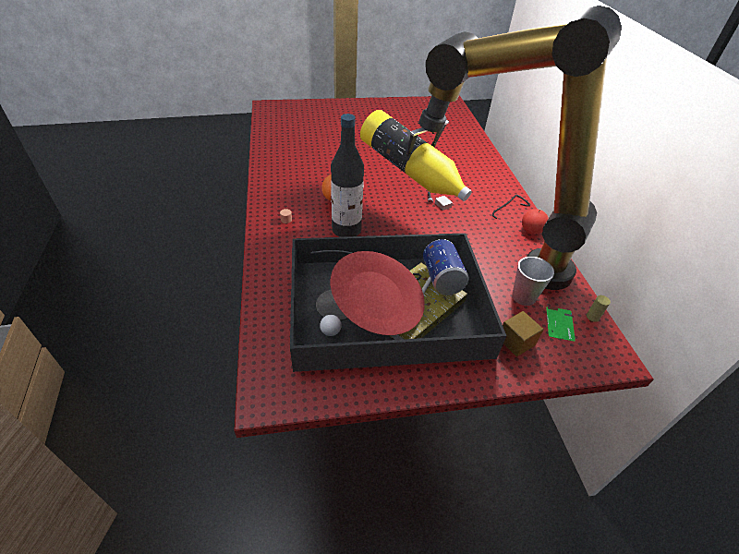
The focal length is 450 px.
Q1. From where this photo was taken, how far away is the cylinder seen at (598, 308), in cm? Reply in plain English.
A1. The range from the camera to the cylinder seen at (598, 308) is 95.0 cm.

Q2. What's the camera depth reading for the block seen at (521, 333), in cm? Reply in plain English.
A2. The distance from the camera to the block seen at (521, 333) is 87.3 cm.

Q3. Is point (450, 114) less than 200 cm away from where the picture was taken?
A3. yes

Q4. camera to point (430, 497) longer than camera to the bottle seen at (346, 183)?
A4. yes

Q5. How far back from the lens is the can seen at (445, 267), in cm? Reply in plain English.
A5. The z-distance from the camera to the can seen at (445, 267) is 91.1 cm.

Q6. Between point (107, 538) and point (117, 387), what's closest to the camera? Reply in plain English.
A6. Of the two, point (107, 538) and point (117, 387), the one nearest the camera is point (107, 538).

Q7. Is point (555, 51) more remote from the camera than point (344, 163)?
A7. no

